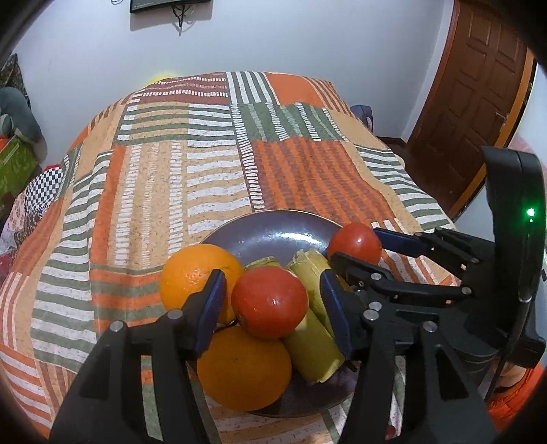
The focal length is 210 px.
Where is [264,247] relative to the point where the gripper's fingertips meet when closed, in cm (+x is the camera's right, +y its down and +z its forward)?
(-0.9, -0.9, 6.9)

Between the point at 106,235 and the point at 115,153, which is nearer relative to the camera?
the point at 106,235

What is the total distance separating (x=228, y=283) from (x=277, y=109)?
1.164ft

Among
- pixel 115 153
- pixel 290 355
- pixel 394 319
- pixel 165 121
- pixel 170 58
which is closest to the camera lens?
pixel 394 319

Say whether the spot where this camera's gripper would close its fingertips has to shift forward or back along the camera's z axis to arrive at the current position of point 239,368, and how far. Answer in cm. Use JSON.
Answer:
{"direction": "back", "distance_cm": 2.9}

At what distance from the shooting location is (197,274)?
0.403ft

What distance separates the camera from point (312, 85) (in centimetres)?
46.7

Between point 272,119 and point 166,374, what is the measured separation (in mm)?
381

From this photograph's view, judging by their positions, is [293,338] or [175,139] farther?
[175,139]

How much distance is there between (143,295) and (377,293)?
7.76 inches

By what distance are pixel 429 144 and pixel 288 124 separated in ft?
6.39

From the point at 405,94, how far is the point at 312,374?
2115mm

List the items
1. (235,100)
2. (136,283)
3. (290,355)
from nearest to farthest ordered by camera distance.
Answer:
(290,355), (136,283), (235,100)

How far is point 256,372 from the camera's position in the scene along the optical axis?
0.332ft

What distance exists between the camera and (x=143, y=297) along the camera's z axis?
0.16 metres

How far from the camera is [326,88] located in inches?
19.21

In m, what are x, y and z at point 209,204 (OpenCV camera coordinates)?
(-0.075, -0.019, 0.237)

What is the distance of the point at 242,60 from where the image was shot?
88.5 cm

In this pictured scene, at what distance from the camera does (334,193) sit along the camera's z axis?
0.28 meters

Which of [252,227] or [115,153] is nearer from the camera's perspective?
[252,227]

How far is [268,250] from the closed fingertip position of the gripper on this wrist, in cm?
6.9

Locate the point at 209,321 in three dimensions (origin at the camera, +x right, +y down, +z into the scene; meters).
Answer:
(-0.028, 0.044, 0.081)

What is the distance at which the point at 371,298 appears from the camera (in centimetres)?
10.6

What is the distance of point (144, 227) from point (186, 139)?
0.15 metres

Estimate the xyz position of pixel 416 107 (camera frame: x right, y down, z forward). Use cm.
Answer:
(140.1, -110.9, 148.9)

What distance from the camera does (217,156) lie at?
0.933 feet

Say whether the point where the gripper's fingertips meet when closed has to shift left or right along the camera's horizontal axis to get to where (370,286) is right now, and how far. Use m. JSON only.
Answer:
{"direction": "right", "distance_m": 0.060}
